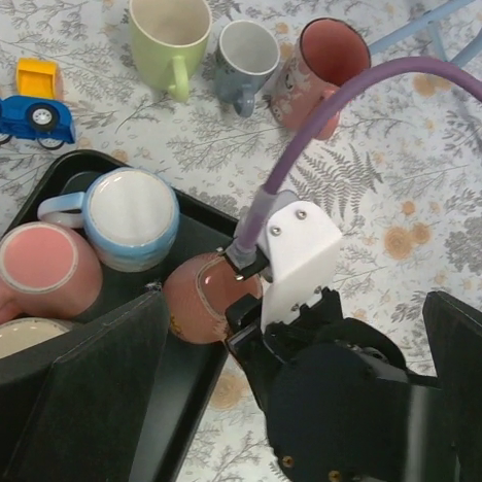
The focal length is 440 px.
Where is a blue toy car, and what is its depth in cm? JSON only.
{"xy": [22, 116], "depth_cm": 41.0}
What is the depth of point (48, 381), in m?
0.079
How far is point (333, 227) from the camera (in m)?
0.258
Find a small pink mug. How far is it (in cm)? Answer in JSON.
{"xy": [331, 52], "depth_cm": 52.0}
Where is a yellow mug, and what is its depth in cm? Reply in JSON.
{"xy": [170, 13], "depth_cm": 47.6}
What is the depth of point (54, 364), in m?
0.083
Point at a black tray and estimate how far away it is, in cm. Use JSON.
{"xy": [192, 363], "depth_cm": 46.3}
